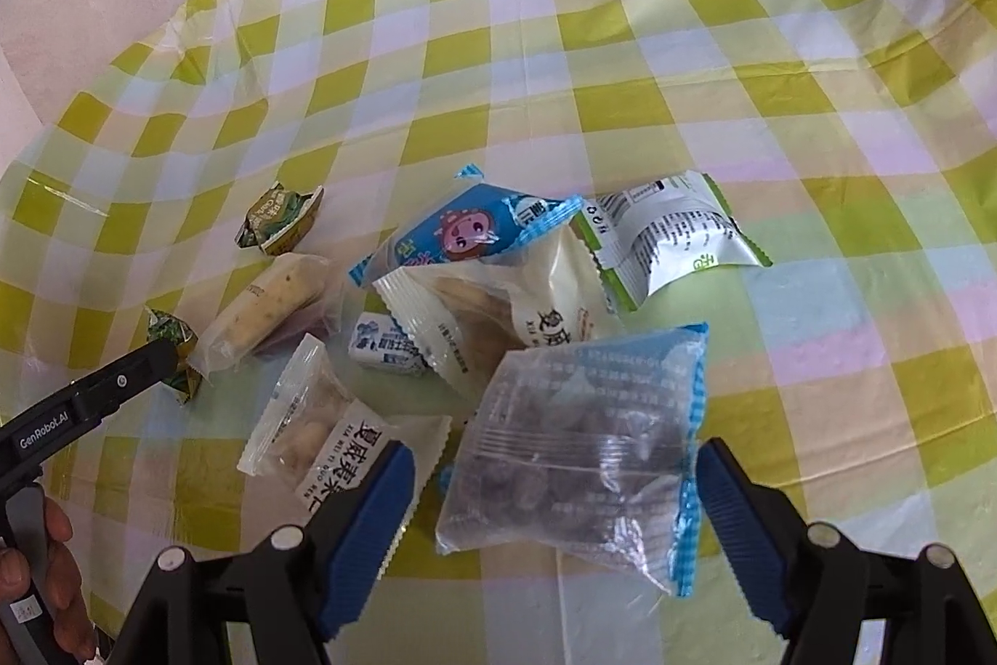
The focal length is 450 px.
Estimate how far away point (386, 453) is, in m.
0.100
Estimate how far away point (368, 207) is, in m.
0.235
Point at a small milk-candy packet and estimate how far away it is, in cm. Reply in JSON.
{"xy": [668, 228], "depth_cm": 16.1}
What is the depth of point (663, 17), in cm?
28.6
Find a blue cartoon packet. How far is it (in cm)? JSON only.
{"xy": [479, 219], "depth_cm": 15.2}
